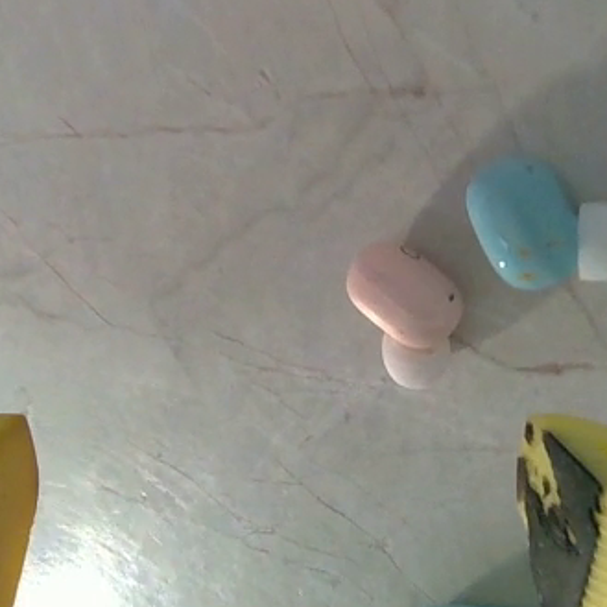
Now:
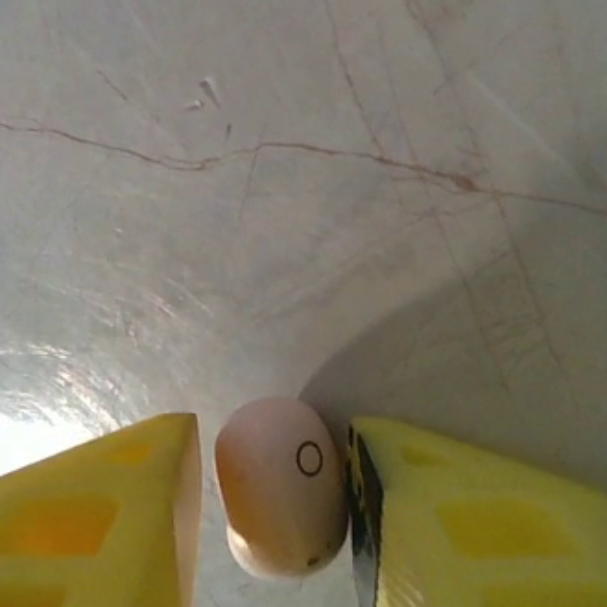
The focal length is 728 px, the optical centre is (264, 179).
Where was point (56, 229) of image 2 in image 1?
[157, 200]
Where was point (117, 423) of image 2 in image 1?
[203, 340]
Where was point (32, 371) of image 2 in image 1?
[134, 322]
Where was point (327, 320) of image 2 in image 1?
[348, 204]
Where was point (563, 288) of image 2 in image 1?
[479, 139]
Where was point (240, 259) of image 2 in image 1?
[290, 180]
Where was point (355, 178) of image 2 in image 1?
[357, 106]
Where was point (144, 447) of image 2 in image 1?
on the gripper
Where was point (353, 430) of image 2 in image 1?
on the gripper
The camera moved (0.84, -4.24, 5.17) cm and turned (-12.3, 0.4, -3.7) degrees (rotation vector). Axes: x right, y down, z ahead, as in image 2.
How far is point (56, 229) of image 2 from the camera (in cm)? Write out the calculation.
Match in image 1: (157, 200)
Lens distortion: small
With the camera's turn undone = (157, 200) rotated by (12.3, -0.4, 3.7) degrees = (154, 35)
Shift in y = 35 - 229 = -194 px
Pixels from centre = 35 - 179 = -144 px
Depth = (focal length * move down - pixels from centre * move ahead) / shift = (728 * (-4.24) - (-144) * 5.17) / (-194) = (-3086.72 - (-744.48)) / (-194) = -2342.24 / (-194) = 12.1 cm
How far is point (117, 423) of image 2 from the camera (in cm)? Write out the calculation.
Match in image 1: (203, 340)
Lens distortion: small
With the camera's turn undone = (203, 340) rotated by (12.3, -0.4, 3.7) degrees = (194, 177)
Shift in y = 177 - 423 = -246 px
Pixels from centre = 177 - 179 = -2 px
Depth = (focal length * move down - pixels from centre * move ahead) / shift = (728 * (-4.24) - (-2) * 5.17) / (-246) = (-3086.72 - (-10.34)) / (-246) = -3076.38 / (-246) = 12.5 cm
